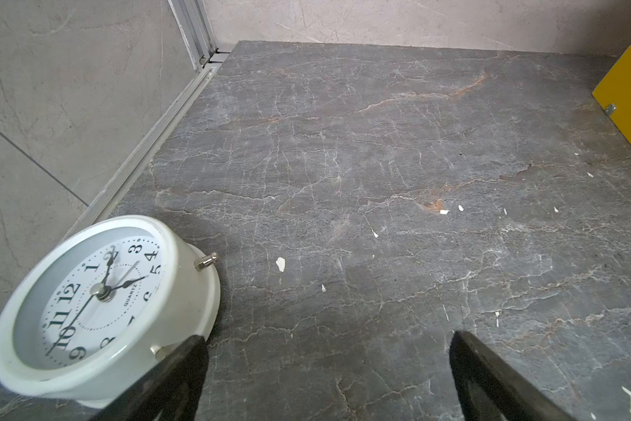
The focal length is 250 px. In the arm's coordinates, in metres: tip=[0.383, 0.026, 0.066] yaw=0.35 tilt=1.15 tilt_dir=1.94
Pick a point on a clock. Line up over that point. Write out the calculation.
Clock: at (100, 303)
Where the gripper would land: (330, 378)
Error right in the picture ≈ -0.114 m
Error up in the picture ≈ 0.027 m
Picture right, in the arm's axes = (cos(yaw), sin(yaw)) = (cos(0.35), sin(0.35)) = (0.939, 0.343)
Picture up, in the arm's axes = (-sin(yaw), cos(yaw)) = (-0.343, 0.939)
Move = error right × picture right + error up × picture up = -0.114 × (0.939, 0.343) + 0.027 × (-0.343, 0.939) = (-0.116, -0.014) m
Goal = tip + move = (0.383, 0.026) + (-0.116, -0.014) = (0.267, 0.012) m
Length of the move = √((-0.116)² + (-0.014)²) = 0.117 m
Lined up already (within 0.02 m)? 0.117 ≥ 0.02, so no
